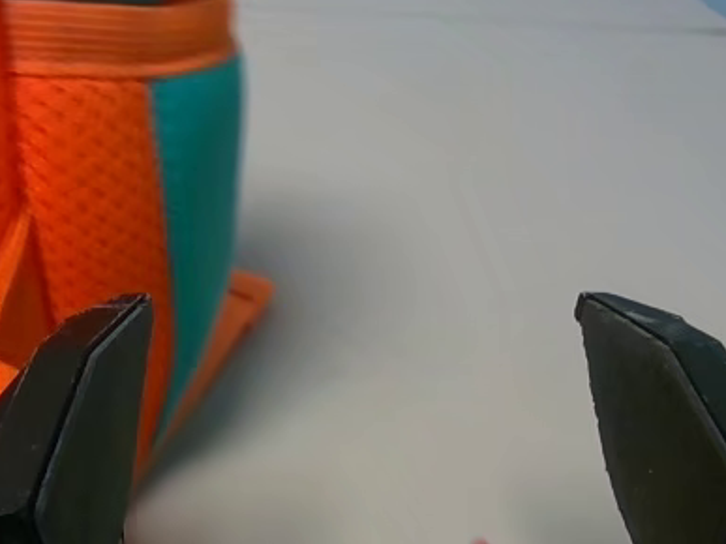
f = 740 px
Can you tell me which is farther away, the spot at pixel (8, 477) or the spot at pixel (181, 45)?
the spot at pixel (181, 45)
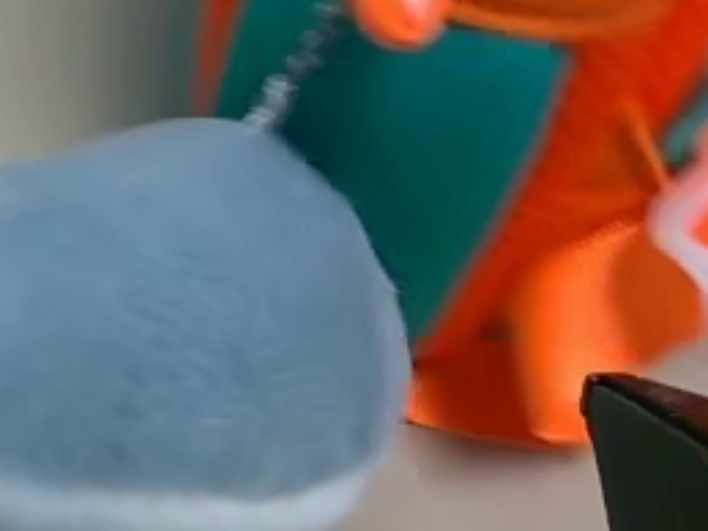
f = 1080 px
Can you tell me which is farther away, the grey plush toy @ (107, 338) or the spot at pixel (479, 258)?
the spot at pixel (479, 258)
